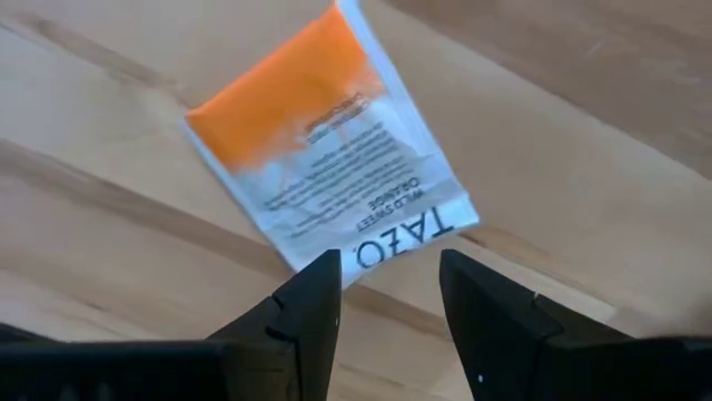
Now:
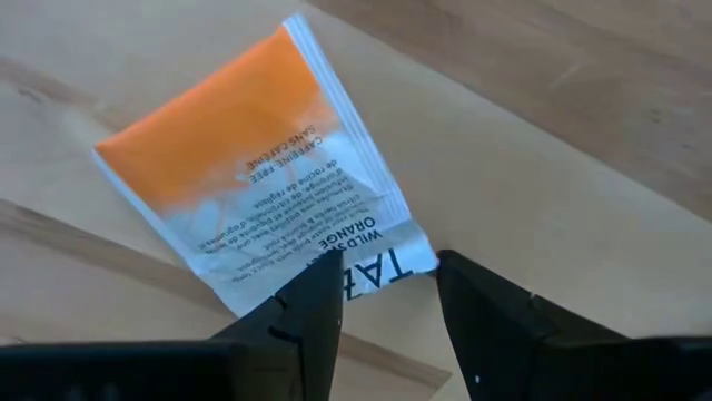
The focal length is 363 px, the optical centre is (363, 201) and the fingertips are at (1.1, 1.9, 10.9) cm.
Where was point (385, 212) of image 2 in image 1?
[428, 172]
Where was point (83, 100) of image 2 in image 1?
[165, 81]
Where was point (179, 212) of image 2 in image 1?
[248, 171]
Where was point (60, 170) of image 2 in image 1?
[140, 144]
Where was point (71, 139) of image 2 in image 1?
[153, 117]
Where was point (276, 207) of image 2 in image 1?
[330, 167]
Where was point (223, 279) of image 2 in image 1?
[284, 235]
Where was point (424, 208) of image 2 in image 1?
[464, 169]
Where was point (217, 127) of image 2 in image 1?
[279, 97]
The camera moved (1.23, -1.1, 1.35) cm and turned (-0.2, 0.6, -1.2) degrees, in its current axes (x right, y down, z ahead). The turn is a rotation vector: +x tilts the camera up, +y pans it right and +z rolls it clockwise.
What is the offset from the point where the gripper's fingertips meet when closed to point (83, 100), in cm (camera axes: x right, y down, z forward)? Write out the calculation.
Match in image 1: (165, 81)
Lens distortion: small
With the camera's turn undone = (165, 81) rotated by (0.2, -0.6, 1.2) degrees = (162, 75)
Disparity in x = 162 - 83 = 79 px
Pixels from centre = 162 - 363 = -201 px
Depth = (focal length × move right - pixels from centre × move ahead) / disparity = (363 × 1.23 - (-201) × 1.35) / 79 = (446.49 - (-271.35)) / 79 = 717.84 / 79 = 9.1 cm
Right of the camera = (x - centre x) × depth / focal length = (83 - 363) × 9.1 / 363 = -7.0 cm
Down from the camera = (y - centre y) × depth / focal length = (100 - 201) × 9.1 / 363 = -2.5 cm
From the fingertips = (right, down, depth) - fingertips = (-7.0, -2.5, 9.1) - (1.1, 1.9, 10.9) = (-8.1, -4.4, -1.8) cm
Would closing now pinch that exact spot? no
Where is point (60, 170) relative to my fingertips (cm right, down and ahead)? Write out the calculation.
Match in image 1: (140, 144)
Lens distortion: small
With the camera's turn undone = (140, 144) rotated by (0.2, -0.6, 1.2) degrees = (136, 138)
Disparity in x = 136 - 60 = 76 px
Pixels from centre = 136 - 363 = -227 px
Depth = (focal length × move right - pixels from centre × move ahead) / disparity = (363 × 1.23 - (-227) × 1.35) / 76 = (446.49 - (-306.45)) / 76 = 752.94 / 76 = 9.9 cm
Right of the camera ≈ -8.4 cm
Down from the camera ≈ -0.8 cm
From the fingertips = (right, down, depth) - fingertips = (-8.4, -0.8, 9.9) - (1.1, 1.9, 10.9) = (-9.5, -2.7, -1.0) cm
Would closing now pinch that exact spot? no
